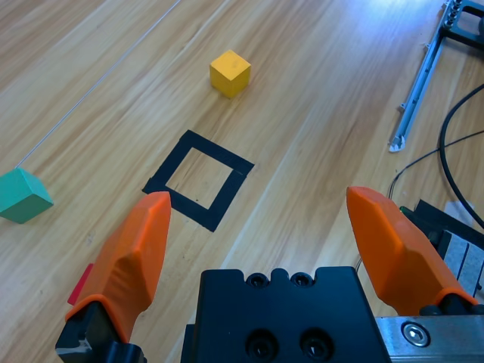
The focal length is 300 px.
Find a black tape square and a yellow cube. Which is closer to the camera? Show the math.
Black tape square: at (209, 218), depth ~ 35.3 cm
Yellow cube: at (229, 69), depth ~ 39.0 cm
Depths: 35.3 < 39.0
Closer to the camera: black tape square
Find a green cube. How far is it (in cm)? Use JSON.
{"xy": [24, 197], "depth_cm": 31.4}
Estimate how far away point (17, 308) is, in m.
0.309
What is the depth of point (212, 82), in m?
0.420
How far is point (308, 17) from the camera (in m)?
0.493
